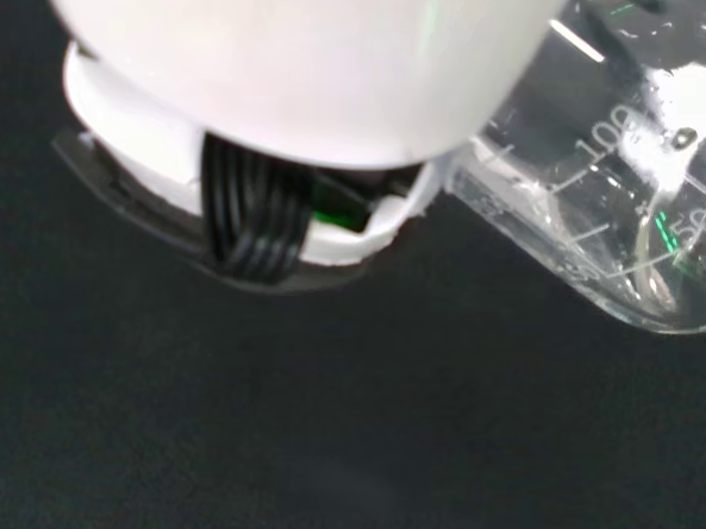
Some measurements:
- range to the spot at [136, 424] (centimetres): 23.0
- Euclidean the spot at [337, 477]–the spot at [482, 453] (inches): 1.8
